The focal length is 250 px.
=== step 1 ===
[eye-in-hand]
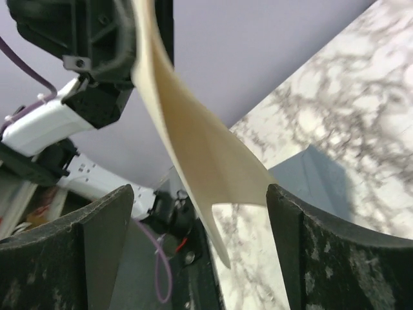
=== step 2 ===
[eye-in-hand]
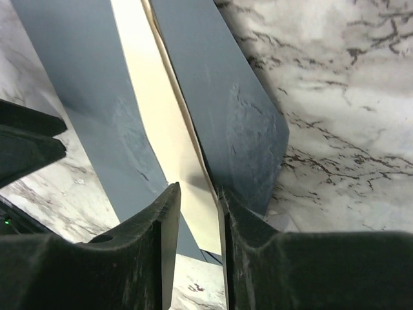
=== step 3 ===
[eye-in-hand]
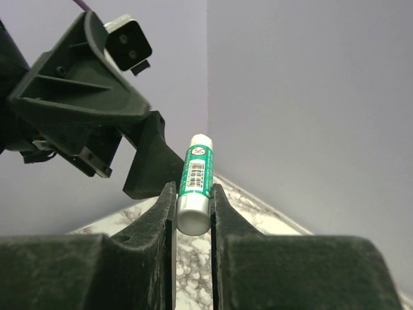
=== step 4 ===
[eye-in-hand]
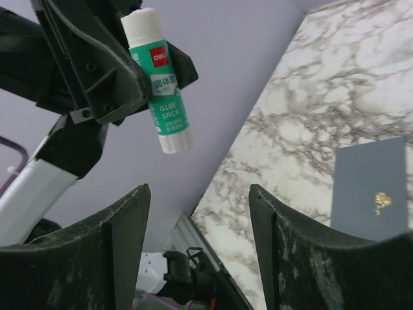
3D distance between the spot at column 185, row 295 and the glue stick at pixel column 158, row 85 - 50.8cm
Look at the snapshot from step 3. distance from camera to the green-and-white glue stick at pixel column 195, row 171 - 14.6cm
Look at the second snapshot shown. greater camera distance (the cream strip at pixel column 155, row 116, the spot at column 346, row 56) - The cream strip at pixel column 155, row 116
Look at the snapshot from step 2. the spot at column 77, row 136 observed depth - 21.0cm
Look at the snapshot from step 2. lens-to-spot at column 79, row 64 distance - 16.4cm
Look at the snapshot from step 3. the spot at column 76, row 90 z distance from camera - 16.2cm
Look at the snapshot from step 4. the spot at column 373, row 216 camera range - 37.9cm
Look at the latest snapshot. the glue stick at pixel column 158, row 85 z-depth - 12.7cm
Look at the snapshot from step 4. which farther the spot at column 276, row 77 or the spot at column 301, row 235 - The spot at column 276, row 77
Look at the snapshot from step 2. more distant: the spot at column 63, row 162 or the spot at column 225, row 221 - The spot at column 63, row 162
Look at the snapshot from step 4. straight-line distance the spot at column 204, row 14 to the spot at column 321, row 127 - 44.0cm
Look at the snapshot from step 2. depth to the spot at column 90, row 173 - 23.0cm
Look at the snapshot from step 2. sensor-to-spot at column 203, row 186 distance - 16.1cm
